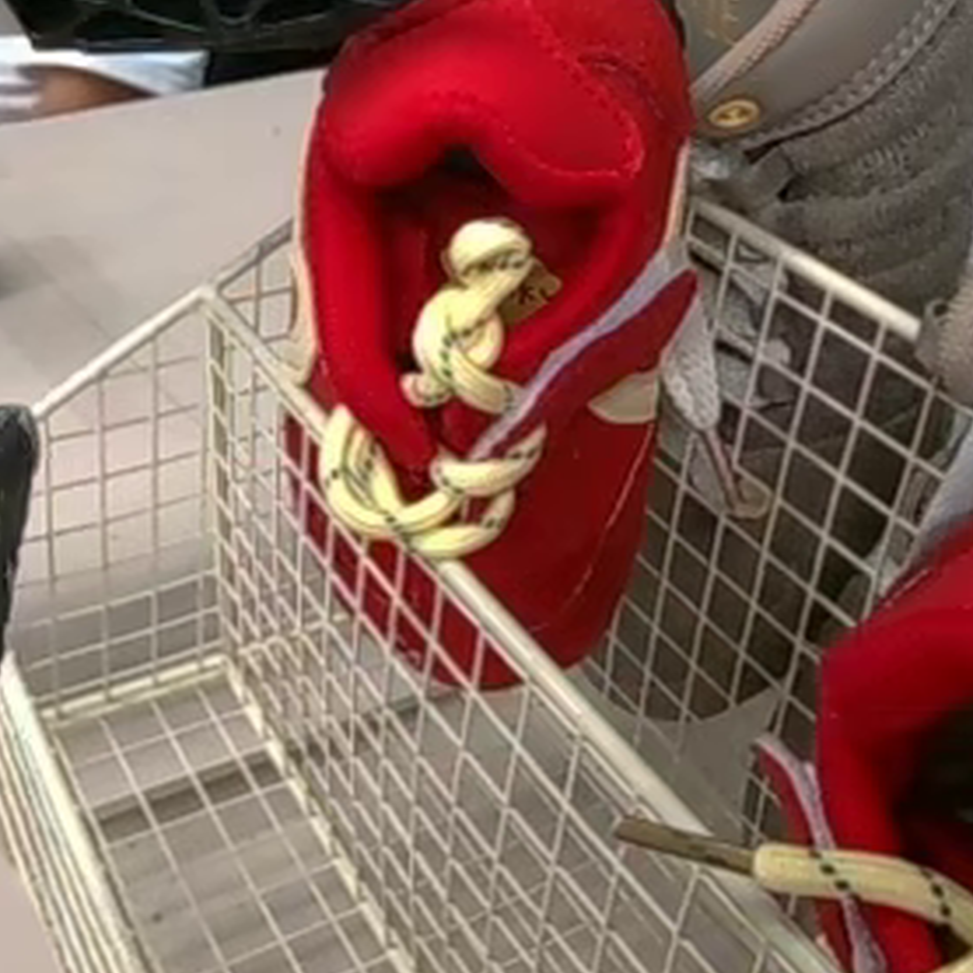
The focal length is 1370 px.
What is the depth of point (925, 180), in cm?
23.4
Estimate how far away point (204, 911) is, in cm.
31.4
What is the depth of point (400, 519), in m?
0.21
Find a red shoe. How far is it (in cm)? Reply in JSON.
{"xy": [498, 281], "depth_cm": 19.9}
